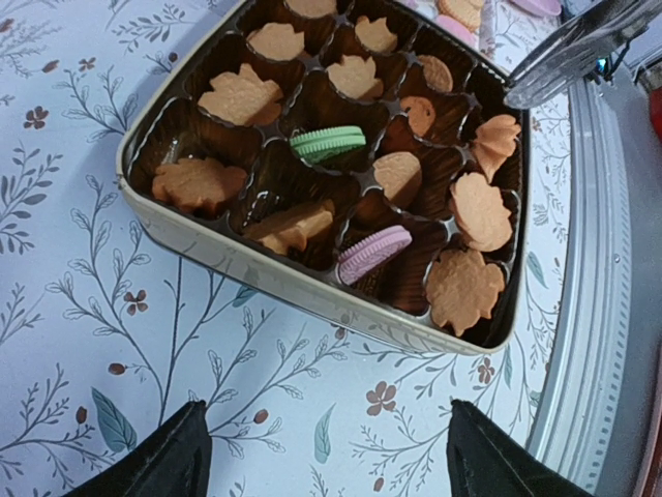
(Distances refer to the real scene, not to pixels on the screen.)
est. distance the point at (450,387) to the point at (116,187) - 21.5 cm
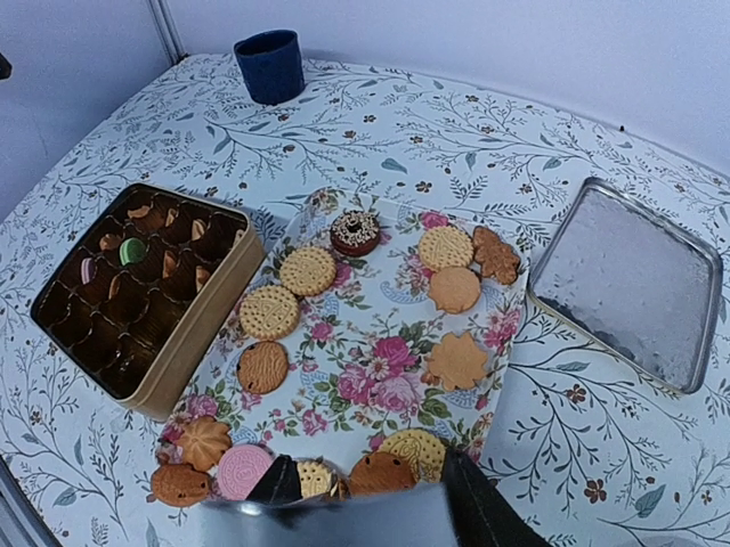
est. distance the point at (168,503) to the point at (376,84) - 54.1 cm
